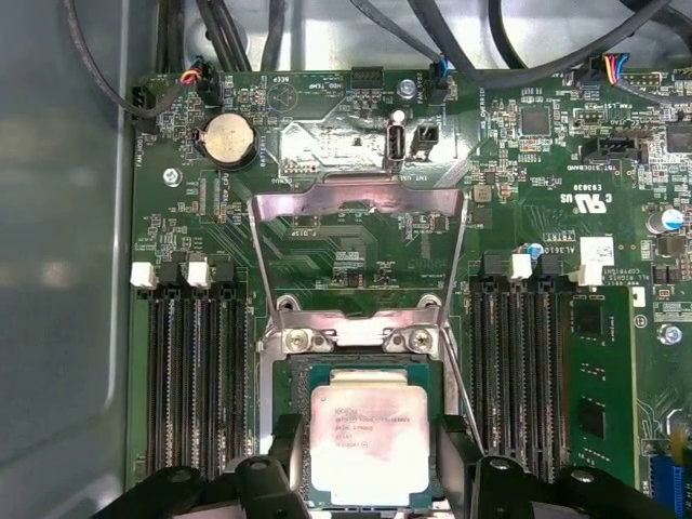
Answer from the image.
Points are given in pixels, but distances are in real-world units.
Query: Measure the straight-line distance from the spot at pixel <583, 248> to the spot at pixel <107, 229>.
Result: ~18.3 centimetres.
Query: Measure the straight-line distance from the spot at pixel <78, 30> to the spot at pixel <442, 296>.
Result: ~15.4 centimetres.
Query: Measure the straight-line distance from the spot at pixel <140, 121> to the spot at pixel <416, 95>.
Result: ~11.0 centimetres.
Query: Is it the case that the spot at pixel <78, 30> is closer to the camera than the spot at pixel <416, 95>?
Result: Yep.
